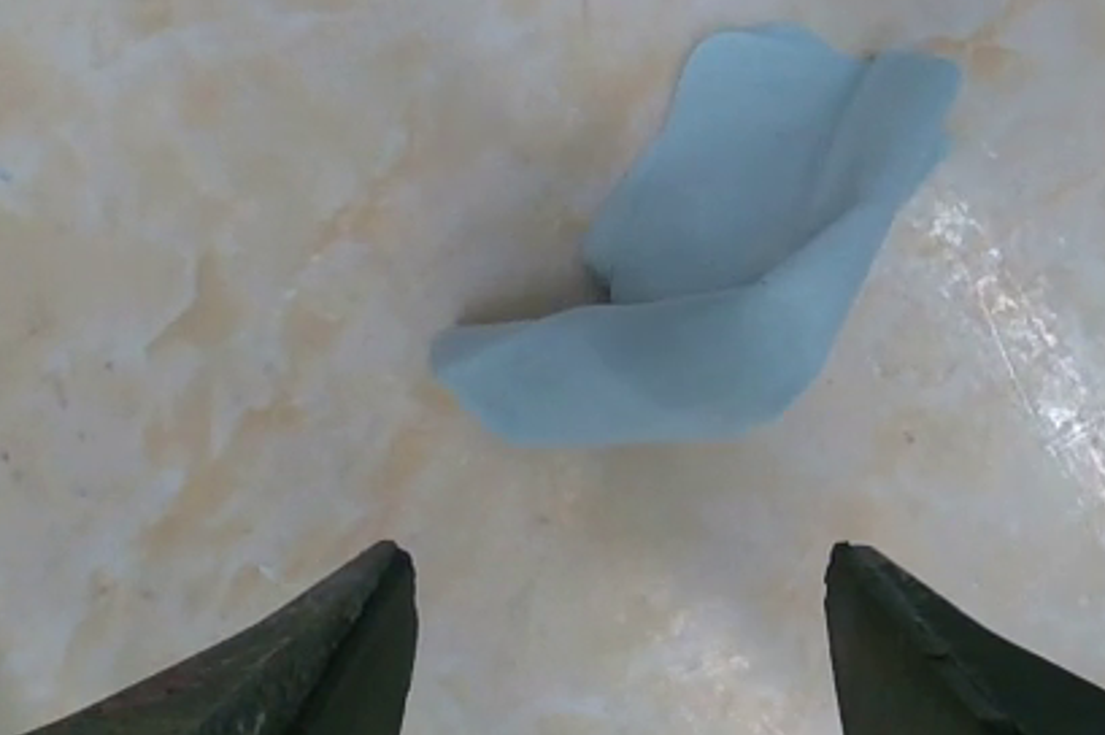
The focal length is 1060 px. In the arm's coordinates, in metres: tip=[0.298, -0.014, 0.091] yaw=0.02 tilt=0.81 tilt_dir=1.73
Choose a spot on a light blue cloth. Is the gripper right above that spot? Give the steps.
Light blue cloth: pixel (736, 247)
Spot straight below the gripper: (685, 487)
Offset right in the picture ≈ 0.012 m
Offset up in the picture ≈ 0.050 m
Picture right, in the arm's axes = (cos(yaw), sin(yaw)) = (cos(0.02), sin(0.02)) = (1.000, 0.020)
Picture up, in the arm's axes = (-sin(yaw), cos(yaw)) = (-0.020, 1.000)
Move = offset right × picture right + offset up × picture up = 0.012 × (1.000, 0.020) + 0.050 × (-0.020, 1.000) = (0.011, 0.050) m
New position = tip + move = (0.298, -0.014) + (0.011, 0.050) = (0.309, 0.036) m
Distance to move = √(0.011² + 0.050²) = 0.051 m
Lined up (within 0.02 m)? 0.051 ≥ 0.02, so no
